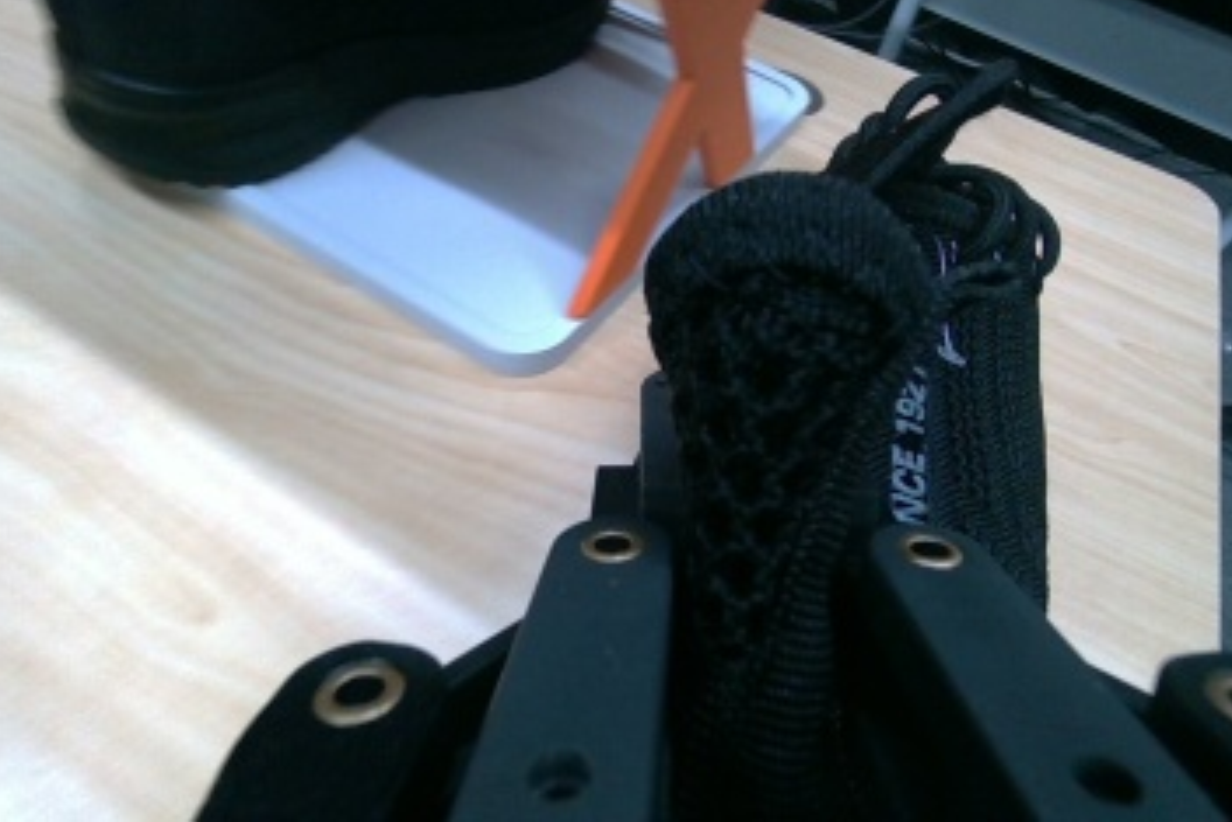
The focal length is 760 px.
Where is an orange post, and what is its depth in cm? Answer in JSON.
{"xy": [694, 120], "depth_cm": 27.5}
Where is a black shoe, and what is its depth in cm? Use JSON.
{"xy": [225, 75], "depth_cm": 27.6}
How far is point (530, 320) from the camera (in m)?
0.281
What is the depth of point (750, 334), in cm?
8.0
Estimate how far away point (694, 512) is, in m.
0.083
